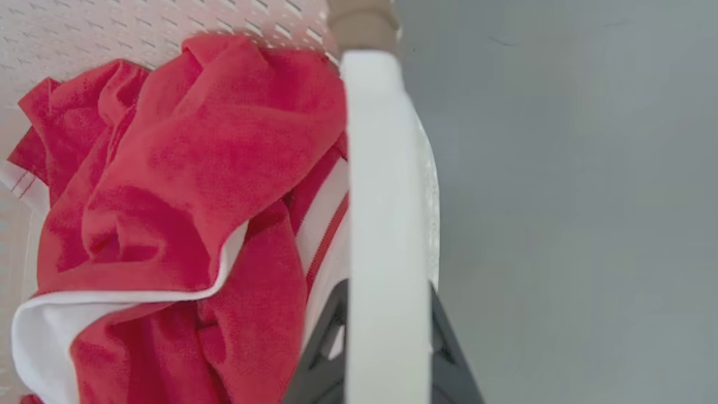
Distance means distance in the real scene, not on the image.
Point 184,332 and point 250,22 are 101 millimetres apart.
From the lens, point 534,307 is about 208 millimetres away.
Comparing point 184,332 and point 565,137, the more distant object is point 565,137.
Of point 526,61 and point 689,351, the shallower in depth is point 689,351.
